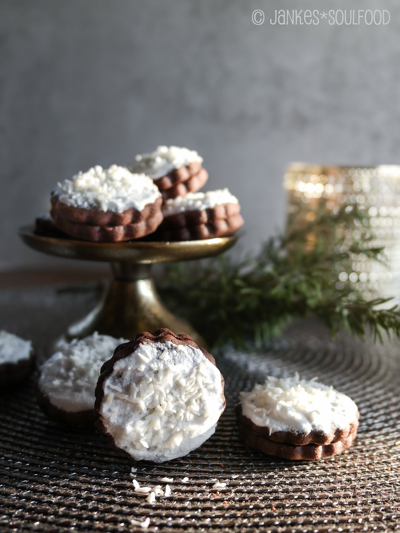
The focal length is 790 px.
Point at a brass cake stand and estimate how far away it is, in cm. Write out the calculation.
Location: (128, 282)
Endpoints: (24, 242), (230, 247)
Size in pixels = √((230 - 24)² + (247 - 242)²) = 206 px
Physical size ≈ 11.0 cm
Distance from the camera = focal length · physical size / size in pixels = 790 · 11.0 / 206 = 42.2 cm
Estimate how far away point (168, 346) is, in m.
0.327
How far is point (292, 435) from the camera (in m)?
0.331
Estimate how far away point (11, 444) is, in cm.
34.5
